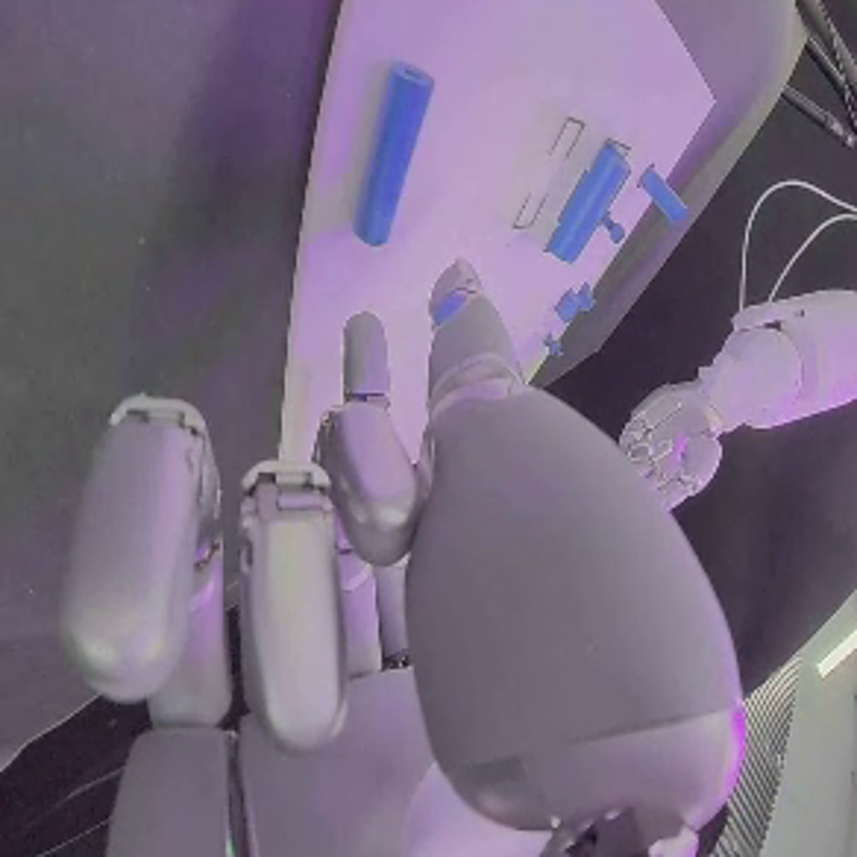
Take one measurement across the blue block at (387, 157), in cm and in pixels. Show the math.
Actual span: about 4.9 cm
Endpoints: (364, 239), (414, 68)
Span in the image = sqrt((414 - 364)^2 + (239 - 68)^2) = 178 px
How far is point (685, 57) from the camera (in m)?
0.198
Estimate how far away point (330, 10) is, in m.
0.080
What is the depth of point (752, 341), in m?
0.359
